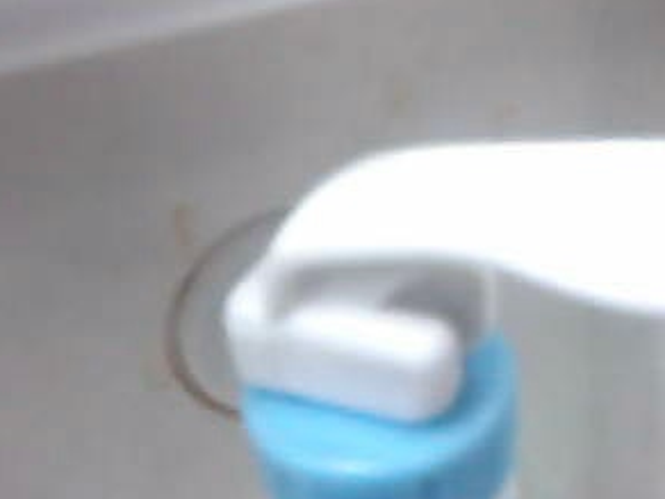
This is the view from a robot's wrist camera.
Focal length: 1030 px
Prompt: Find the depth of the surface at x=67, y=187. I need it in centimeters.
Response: 12.5

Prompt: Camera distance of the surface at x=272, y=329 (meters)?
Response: 0.088

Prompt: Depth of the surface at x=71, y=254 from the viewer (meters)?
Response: 0.129

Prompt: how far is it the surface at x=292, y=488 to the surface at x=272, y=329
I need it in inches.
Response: 0.6

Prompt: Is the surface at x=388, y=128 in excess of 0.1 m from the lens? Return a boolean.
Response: True

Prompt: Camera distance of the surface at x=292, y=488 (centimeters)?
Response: 9.2

